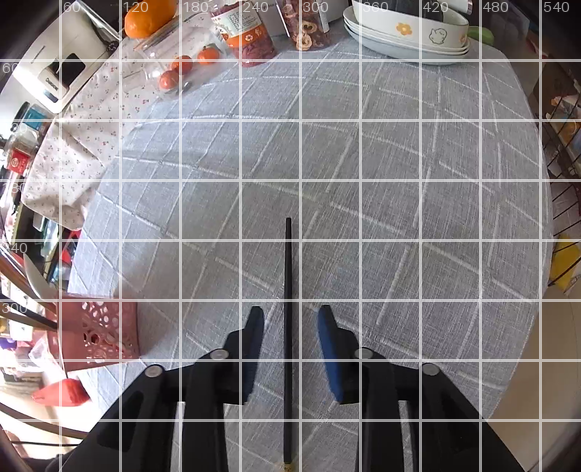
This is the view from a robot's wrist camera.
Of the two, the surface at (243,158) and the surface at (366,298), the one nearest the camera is the surface at (366,298).
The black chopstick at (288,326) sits 15.1cm from the camera.
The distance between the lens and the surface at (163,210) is 20.6cm.
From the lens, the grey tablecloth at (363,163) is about 15.9cm away.
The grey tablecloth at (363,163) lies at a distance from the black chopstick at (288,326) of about 13.5cm.
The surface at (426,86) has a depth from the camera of 15.3cm.
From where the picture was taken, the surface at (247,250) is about 17.0cm away.
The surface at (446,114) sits 14.4cm from the camera.
